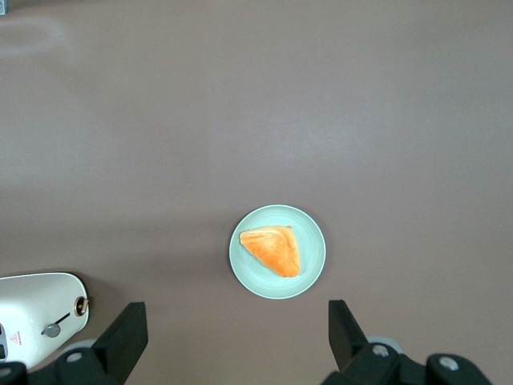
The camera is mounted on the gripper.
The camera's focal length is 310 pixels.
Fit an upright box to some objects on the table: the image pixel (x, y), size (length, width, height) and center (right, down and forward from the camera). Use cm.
- light green plate: [249, 271], [19.4, 19.4, 1.7], [4.4, 12.4, 64.9] cm

